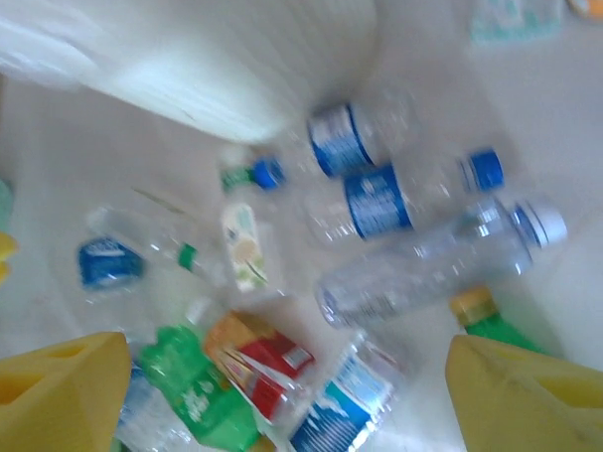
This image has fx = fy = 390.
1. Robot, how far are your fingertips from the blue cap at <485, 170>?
24.8 cm
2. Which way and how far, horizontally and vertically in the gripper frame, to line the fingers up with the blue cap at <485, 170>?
14.4 cm right and 2.7 cm down
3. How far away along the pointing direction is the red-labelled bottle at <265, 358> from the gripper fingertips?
16.6 cm
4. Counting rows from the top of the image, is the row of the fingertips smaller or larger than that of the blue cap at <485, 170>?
larger
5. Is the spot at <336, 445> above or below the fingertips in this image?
below
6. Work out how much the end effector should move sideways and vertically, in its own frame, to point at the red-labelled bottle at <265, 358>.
1.7 cm left and 18.0 cm down
